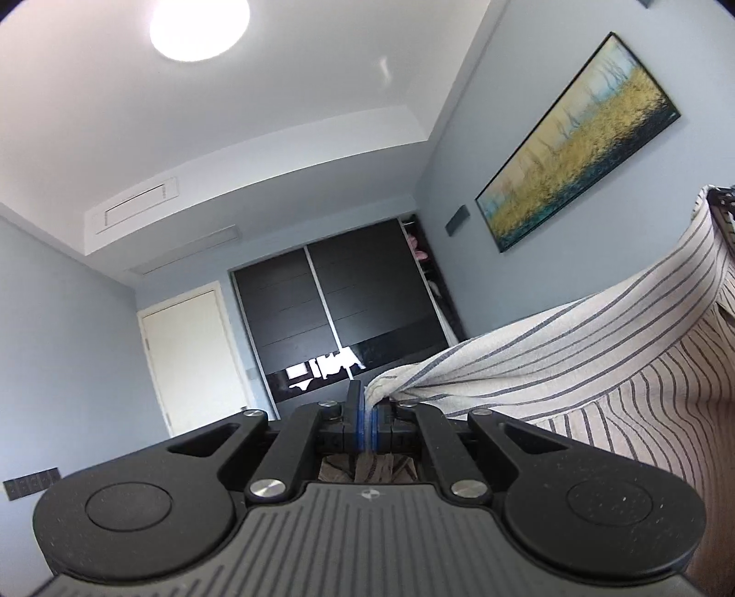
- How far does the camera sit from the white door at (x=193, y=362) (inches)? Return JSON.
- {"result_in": 99.6}
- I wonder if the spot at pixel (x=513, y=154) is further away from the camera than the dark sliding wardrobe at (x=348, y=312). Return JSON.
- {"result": false}
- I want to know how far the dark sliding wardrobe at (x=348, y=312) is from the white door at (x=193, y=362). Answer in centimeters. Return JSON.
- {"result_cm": 136.5}
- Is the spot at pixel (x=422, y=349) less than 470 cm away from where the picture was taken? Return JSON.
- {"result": true}
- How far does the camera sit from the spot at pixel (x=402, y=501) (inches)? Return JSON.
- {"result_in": 2.2}
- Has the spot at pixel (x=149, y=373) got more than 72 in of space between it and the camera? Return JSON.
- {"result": true}
